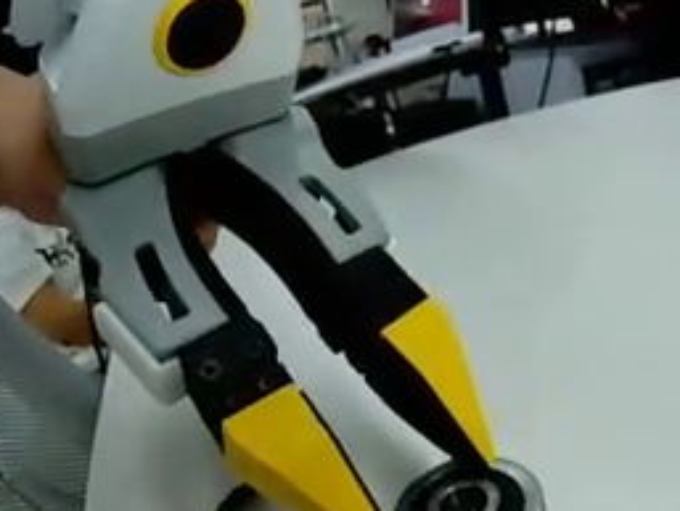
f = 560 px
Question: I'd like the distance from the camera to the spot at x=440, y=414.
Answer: 141 mm

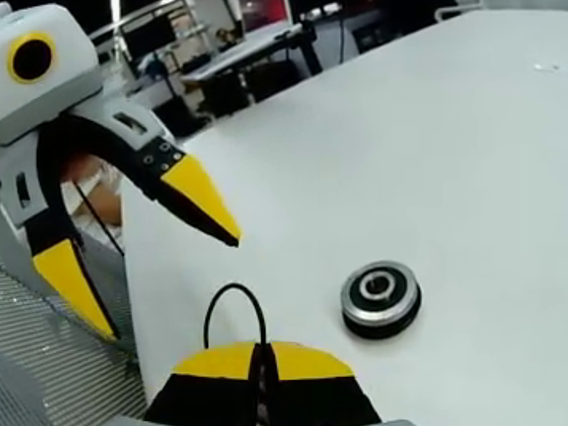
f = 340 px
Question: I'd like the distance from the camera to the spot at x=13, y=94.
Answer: 123 mm

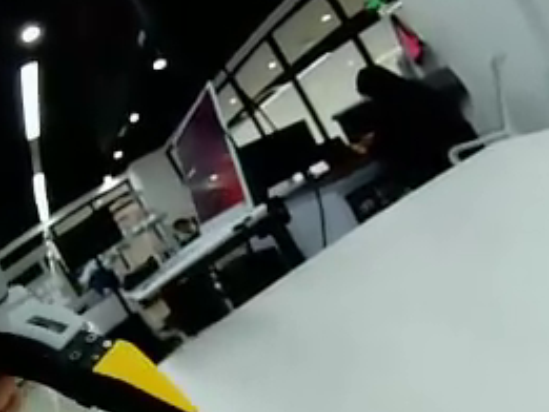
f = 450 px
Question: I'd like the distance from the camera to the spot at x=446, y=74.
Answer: 2130 mm

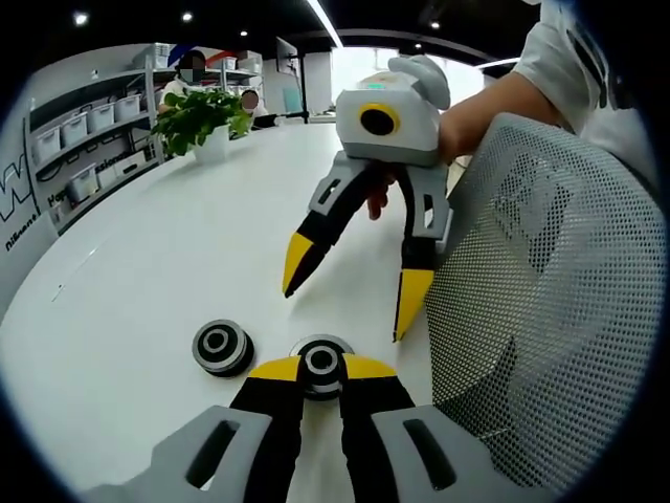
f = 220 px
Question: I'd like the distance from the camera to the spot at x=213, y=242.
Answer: 256 mm

